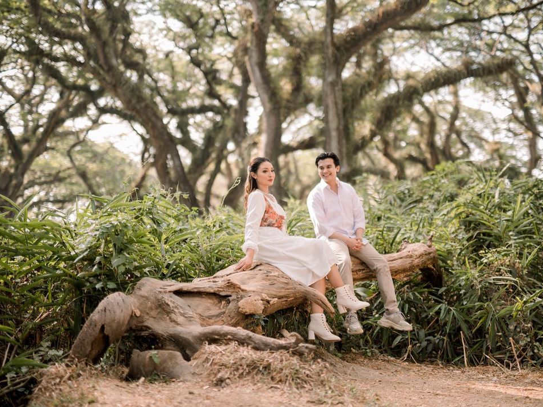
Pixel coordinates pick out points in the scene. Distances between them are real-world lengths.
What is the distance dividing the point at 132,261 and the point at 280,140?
7309 mm

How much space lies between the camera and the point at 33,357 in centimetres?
350

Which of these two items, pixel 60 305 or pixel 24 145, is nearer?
pixel 60 305

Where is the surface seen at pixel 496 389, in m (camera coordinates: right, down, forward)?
(1.74, 1.44, 3.75)

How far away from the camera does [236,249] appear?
16.0ft

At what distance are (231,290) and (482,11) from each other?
9812 mm

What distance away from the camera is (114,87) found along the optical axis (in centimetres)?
1082

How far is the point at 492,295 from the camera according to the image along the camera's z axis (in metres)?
4.99

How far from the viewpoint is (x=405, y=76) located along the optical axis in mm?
12856

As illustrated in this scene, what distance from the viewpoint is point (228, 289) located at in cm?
374

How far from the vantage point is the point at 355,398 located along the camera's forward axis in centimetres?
300

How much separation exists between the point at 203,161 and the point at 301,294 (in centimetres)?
1162

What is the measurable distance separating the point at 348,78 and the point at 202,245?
8.32m

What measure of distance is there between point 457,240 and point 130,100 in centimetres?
806

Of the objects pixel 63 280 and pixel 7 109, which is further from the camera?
pixel 7 109

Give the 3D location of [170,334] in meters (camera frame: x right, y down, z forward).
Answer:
(-0.70, 0.91, 3.39)

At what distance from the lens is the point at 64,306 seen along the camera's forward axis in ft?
12.7

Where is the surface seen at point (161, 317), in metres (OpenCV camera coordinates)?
(-0.79, 0.81, 3.49)

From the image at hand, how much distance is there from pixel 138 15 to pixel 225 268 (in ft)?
34.4

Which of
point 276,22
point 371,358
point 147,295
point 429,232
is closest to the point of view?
point 147,295

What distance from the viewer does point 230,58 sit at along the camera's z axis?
594 inches

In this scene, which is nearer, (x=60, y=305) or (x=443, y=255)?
(x=60, y=305)

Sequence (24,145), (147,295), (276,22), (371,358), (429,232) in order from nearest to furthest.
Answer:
(147,295) < (371,358) < (429,232) < (276,22) < (24,145)
